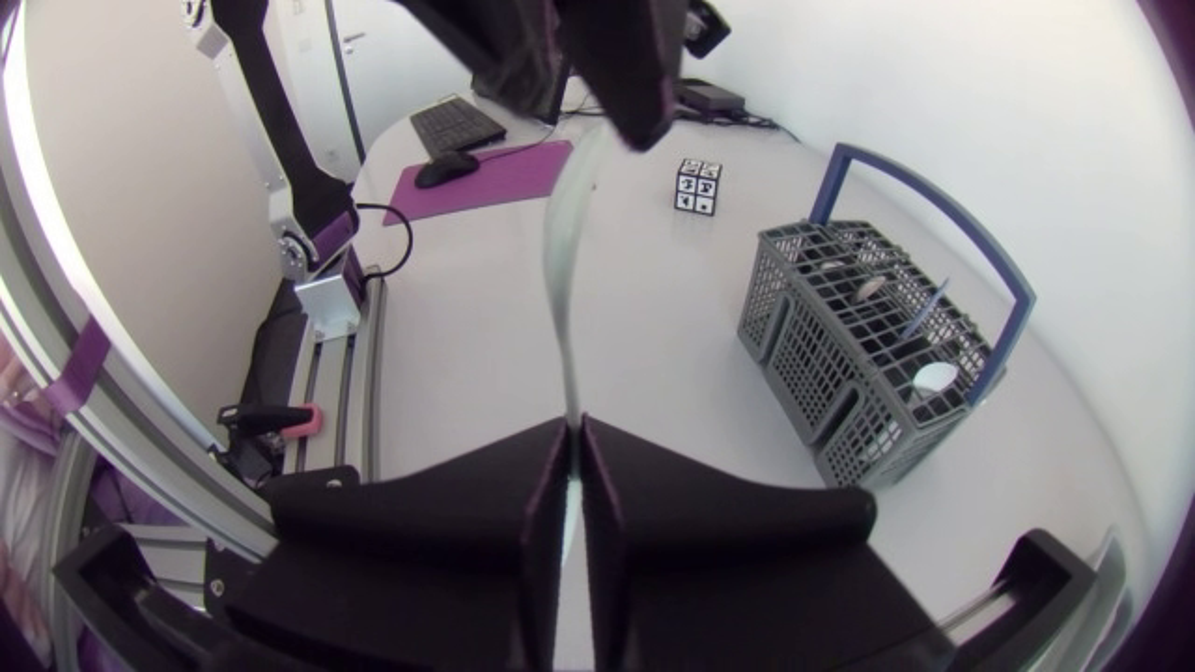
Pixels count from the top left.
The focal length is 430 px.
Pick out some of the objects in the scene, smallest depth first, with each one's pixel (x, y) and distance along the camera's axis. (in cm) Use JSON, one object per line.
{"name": "gray cutlery basket", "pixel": [872, 376], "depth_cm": 22.3}
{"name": "black and red clamp", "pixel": [258, 434], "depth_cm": 27.7}
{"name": "black and white cube", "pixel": [697, 182], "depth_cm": 56.6}
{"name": "black computer mouse", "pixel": [443, 168], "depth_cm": 70.0}
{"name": "purple desk mat", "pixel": [534, 172], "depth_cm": 71.3}
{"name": "black keyboard", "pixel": [456, 124], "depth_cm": 92.7}

